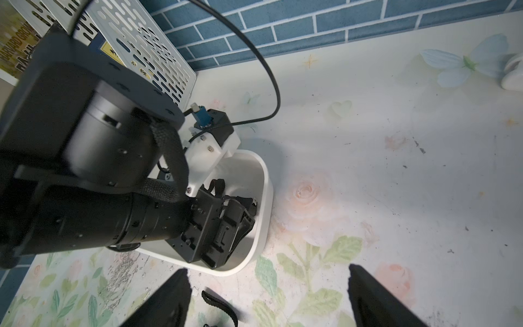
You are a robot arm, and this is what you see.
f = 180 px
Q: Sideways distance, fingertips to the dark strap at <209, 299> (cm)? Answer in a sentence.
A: With respect to the gripper tips, the lateral displacement of the dark strap at <209, 299> is 8.6 centimetres to the left.
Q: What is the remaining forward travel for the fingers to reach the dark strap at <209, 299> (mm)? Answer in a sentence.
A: The remaining forward travel before the fingers are even with the dark strap at <209, 299> is 108 millimetres.
